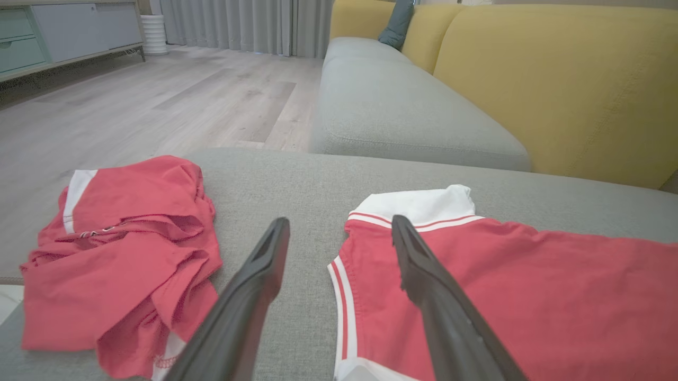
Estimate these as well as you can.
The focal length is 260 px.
between the spot at (82, 333) and the spot at (232, 63) which is further from camera
Answer: the spot at (232, 63)
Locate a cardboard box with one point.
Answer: not visible
Does the spot at (128, 311) appear closer to the camera than the spot at (72, 156) in this picture?
Answer: yes
Is the spot at (105, 126) or the shirt at (529, 296) the nearer one?
Answer: the shirt at (529, 296)
